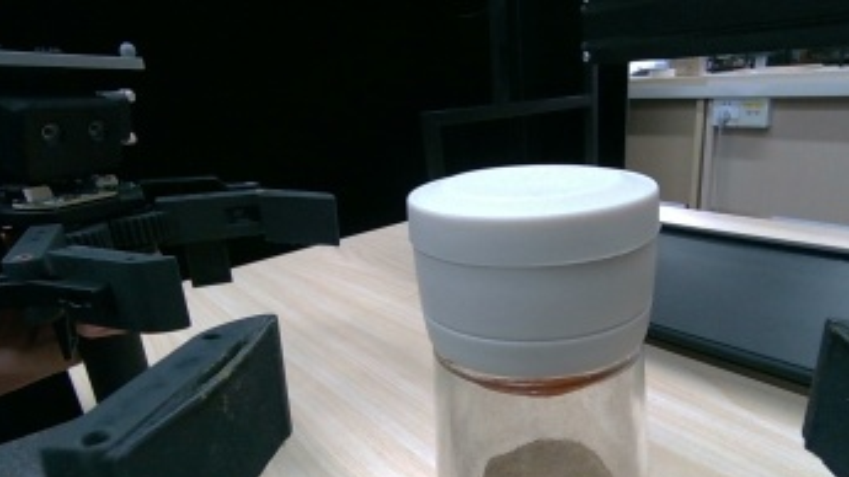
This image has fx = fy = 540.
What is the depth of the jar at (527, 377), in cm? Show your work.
Real size ≈ 4.8 cm
Edge pixels: (434, 377), (643, 377)
Apparent size = 643 − 434 = 209 px
Distance from the camera = focal length × real size / apparent size = 540 × 4.8 / 209 = 12.4 cm
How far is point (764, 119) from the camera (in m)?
1.548
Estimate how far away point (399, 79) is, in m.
1.519
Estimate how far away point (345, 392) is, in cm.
30.5
